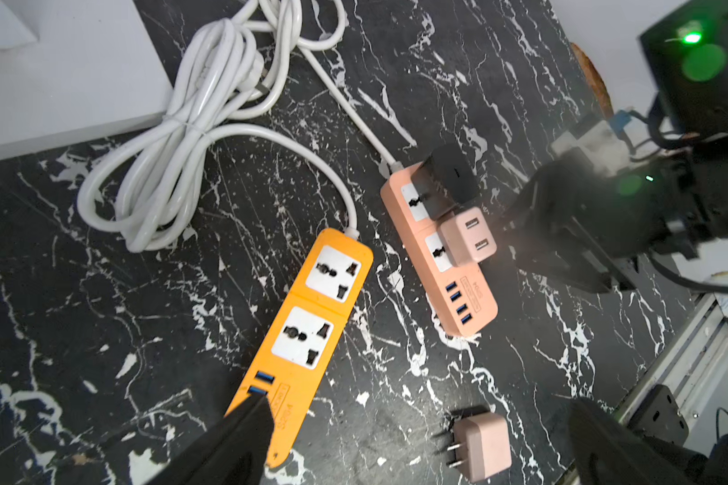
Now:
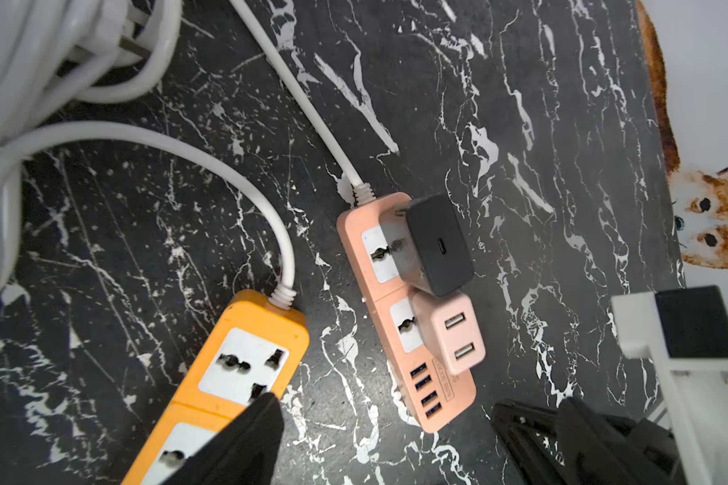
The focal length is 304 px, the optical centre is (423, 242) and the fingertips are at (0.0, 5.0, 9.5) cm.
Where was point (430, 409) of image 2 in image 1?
[464, 317]
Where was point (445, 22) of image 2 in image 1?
[437, 65]
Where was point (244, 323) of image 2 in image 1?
[331, 242]
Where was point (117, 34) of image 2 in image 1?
[257, 78]
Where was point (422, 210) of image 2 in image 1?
[440, 151]
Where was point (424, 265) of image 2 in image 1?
[446, 186]
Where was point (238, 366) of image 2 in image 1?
[329, 272]
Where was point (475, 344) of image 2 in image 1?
[488, 240]
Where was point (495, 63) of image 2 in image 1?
[475, 87]
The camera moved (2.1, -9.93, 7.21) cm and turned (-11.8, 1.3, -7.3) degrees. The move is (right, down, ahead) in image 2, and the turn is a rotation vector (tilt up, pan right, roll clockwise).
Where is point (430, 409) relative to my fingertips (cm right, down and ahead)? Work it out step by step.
Match in image 1: (464, 317)
Lens distortion: small
Without the rotation = (464, 317) rotated by (11.8, -1.3, 7.3) degrees = (450, 257)
Shift in y = 257 - 409 = -152 px
Pixels from centre = 257 - 242 = 15 px
Depth = (focal length × move down - pixels from centre × move ahead) / shift = (304 × (-9.93) - 15 × 7.21) / (-152) = (-3018.72 - 108.15) / (-152) = -3126.87 / (-152) = 20.6 cm
Right of the camera ≈ 0.5 cm
Down from the camera ≈ 10.6 cm
Offset = (right, down, depth) - fingertips = (0.5, 10.6, 20.6) - (0.0, 5.0, 9.5) = (0.5, 5.6, 11.1) cm
Between the fingers? no
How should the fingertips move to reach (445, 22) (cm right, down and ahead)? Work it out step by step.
Match in image 1: (437, 65)
Lens distortion: small, but non-square pixels can throw off triangulation
Estimated depth ≈ 24.0 cm
Right of the camera ≈ 1.7 cm
Down from the camera ≈ -16.3 cm
Offset = (right, down, depth) - fingertips = (1.7, -16.3, 24.0) - (0.0, 5.0, 9.5) = (1.7, -21.3, 14.5) cm
Between the fingers? no
